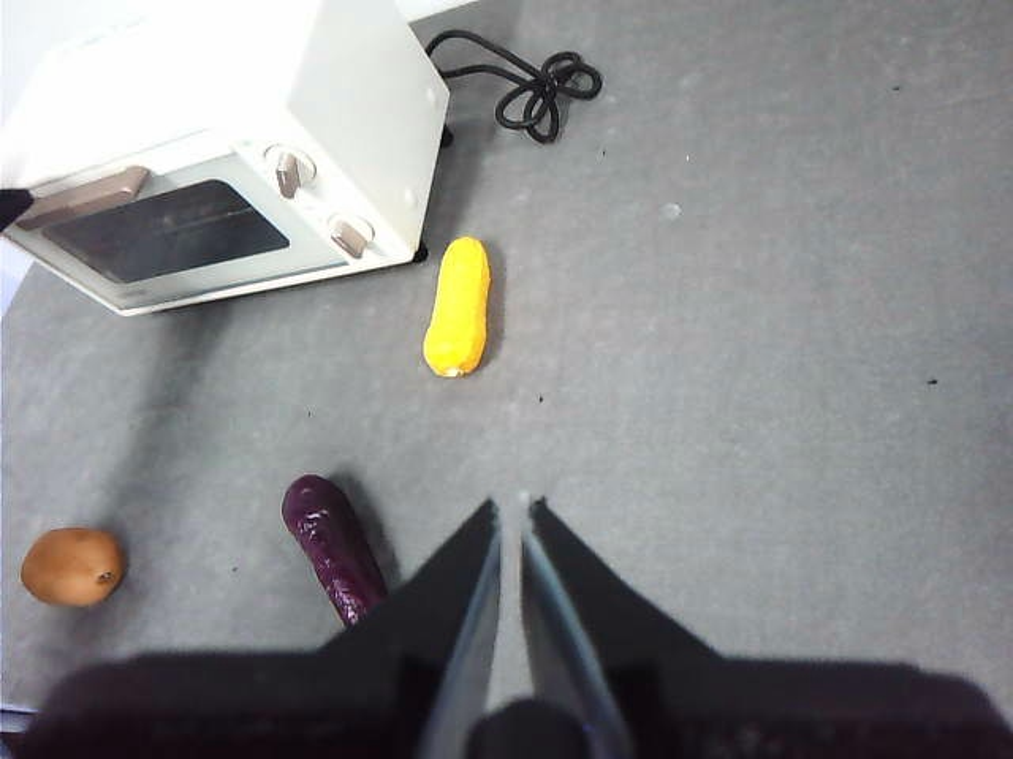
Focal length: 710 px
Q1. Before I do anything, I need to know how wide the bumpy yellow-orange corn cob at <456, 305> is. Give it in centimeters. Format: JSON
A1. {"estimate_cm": 4.4}

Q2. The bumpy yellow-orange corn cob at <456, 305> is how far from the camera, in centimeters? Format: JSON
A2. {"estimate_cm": 55.1}

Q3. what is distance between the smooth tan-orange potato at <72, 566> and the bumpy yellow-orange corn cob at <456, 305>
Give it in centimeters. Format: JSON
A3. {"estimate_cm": 36.6}

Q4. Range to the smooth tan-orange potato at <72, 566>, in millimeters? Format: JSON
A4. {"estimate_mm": 564}

